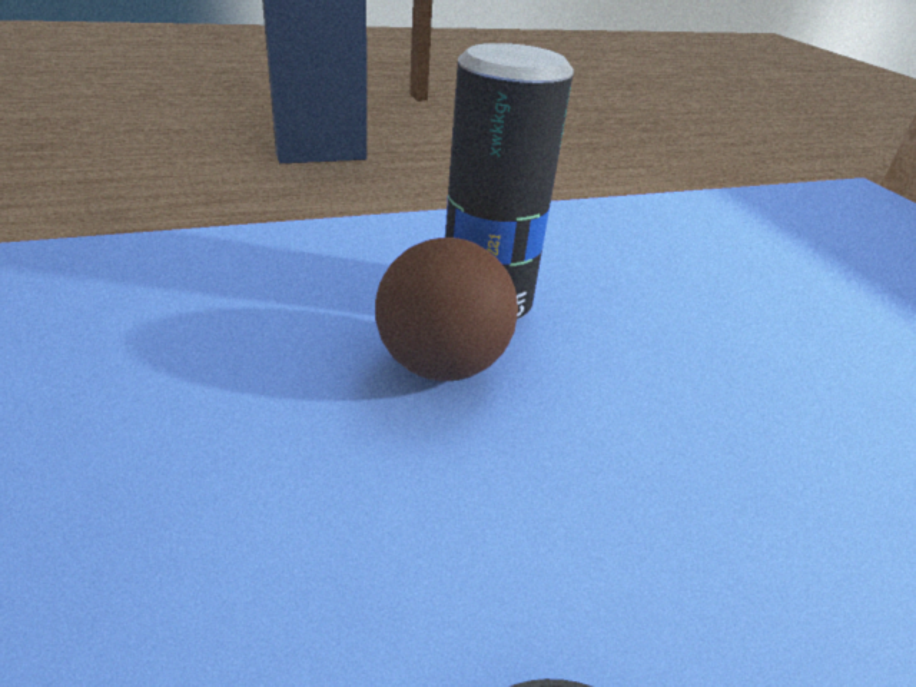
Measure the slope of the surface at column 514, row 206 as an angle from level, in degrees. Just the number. 90
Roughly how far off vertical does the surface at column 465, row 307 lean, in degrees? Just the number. 36
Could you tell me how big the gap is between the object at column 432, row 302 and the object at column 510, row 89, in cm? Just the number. 0.5
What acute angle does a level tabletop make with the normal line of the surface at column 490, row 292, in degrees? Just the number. 41
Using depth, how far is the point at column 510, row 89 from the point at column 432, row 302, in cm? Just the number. 9.7
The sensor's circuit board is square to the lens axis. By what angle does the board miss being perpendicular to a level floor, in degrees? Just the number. 36
